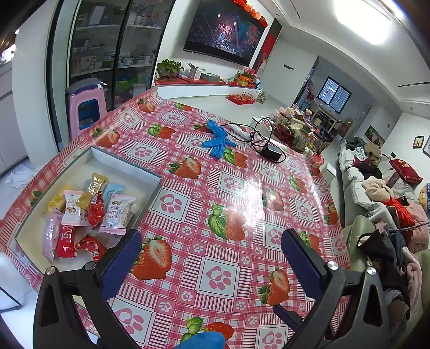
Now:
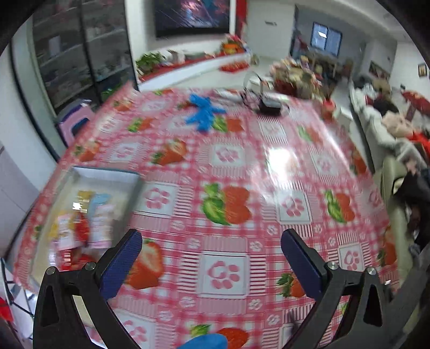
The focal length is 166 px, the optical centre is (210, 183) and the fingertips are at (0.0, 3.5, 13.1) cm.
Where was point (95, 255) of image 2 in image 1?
[103, 240]
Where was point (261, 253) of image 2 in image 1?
[248, 266]
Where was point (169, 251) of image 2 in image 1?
[176, 251]
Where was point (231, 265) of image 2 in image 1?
[226, 271]
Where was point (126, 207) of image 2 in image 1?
[144, 203]
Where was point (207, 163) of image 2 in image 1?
[215, 185]
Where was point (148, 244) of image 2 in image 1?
[159, 241]
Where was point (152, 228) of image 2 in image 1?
[164, 227]
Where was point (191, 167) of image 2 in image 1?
[202, 185]
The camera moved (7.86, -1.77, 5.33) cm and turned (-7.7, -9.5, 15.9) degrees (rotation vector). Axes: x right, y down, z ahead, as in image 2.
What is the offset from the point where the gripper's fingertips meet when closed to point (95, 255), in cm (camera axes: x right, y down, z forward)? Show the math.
Same point in image 1: (103, 240)
Lens distortion: too large to triangulate
Depth by eye ≈ 20.9 cm
Right of the camera ≈ -19.6 cm
Down from the camera ≈ 12.2 cm
Offset = (right, down, depth) − fingertips = (-19.6, 12.2, 20.9) − (0.0, 3.5, 13.1) = (-19.6, 8.7, 7.8) cm
Between the fingers? no
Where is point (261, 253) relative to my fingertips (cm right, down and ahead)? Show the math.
Same point in image 1: (248, 266)
Lens distortion: too large to triangulate
Depth by eye ≈ 23.0 cm
Right of the camera ≈ 7.7 cm
Down from the camera ≈ 10.8 cm
Offset = (right, down, depth) − fingertips = (7.7, 10.8, 23.0) − (0.0, 3.5, 13.1) = (7.7, 7.3, 9.9) cm
Between the fingers? no
